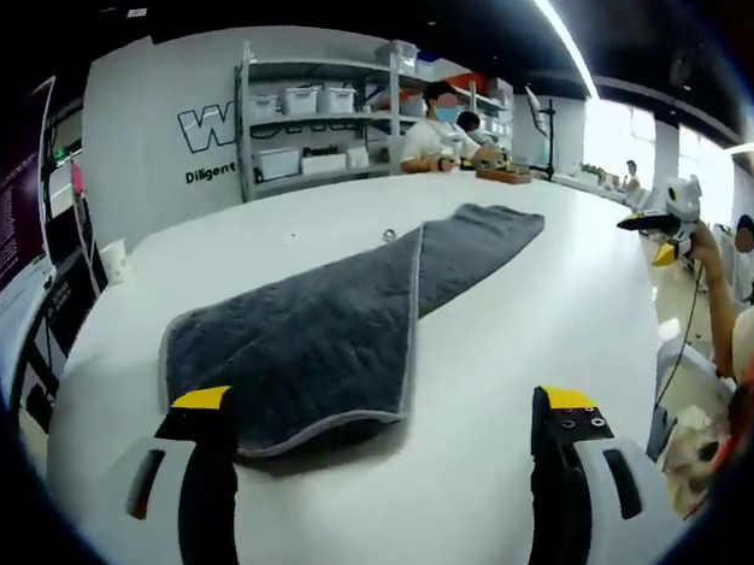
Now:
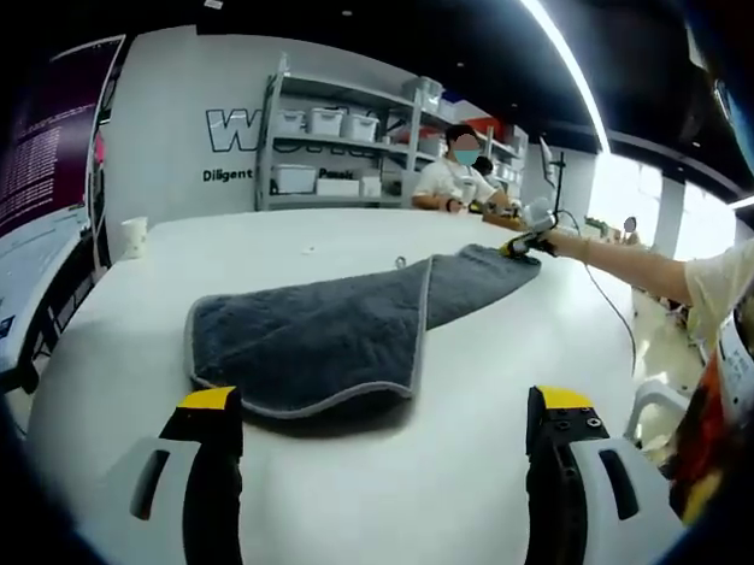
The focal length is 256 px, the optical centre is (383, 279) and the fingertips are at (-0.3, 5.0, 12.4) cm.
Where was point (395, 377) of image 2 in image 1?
[383, 385]
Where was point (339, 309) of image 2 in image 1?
[311, 308]
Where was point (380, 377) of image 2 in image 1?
[363, 393]
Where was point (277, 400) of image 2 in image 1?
[255, 434]
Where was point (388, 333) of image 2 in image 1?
[372, 330]
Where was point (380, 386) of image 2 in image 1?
[359, 415]
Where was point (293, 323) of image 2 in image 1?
[264, 333]
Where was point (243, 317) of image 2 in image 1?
[217, 332]
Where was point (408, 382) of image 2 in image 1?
[399, 389]
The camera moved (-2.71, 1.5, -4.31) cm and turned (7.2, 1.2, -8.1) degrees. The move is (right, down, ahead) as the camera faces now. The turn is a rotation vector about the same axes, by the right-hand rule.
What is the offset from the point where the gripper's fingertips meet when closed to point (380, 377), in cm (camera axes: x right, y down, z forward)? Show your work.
In image 1: (363, 393)
Lens distortion: small
Corrected for the turn = (363, 393) rotated by (-7.2, -1.2, 8.1) degrees = (337, 430)
Disparity in y = 430 - 377 = 53 px
Pixels from centre = 430 - 279 = 151 px
Depth = (focal length * move down - pixels from centre * move ahead) / disparity = (256 * 1.5 - 151 * (-4.31)) / 53 = (384 - (-650.81)) / 53 = 1034.81 / 53 = 19.5 cm
Right of the camera ~ -0.3 cm
Down from the camera ~ 7.9 cm
Offset = (right, down, depth) - fingertips = (-0.3, 7.9, 19.5) - (-0.3, 5.0, 12.4) = (0.0, 2.9, 7.1) cm
Would the fingertips close on that exact spot? no
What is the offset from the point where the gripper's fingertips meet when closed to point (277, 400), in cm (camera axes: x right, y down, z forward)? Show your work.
In image 1: (255, 434)
Lens distortion: too large to triangulate
Depth by eye ~ 16.0 cm
Right of the camera ~ -7.7 cm
Down from the camera ~ 8.8 cm
Offset = (right, down, depth) - fingertips = (-7.7, 8.8, 16.0) - (-0.3, 5.0, 12.4) = (-7.4, 3.8, 3.6) cm
Would the fingertips close on that exact spot? no
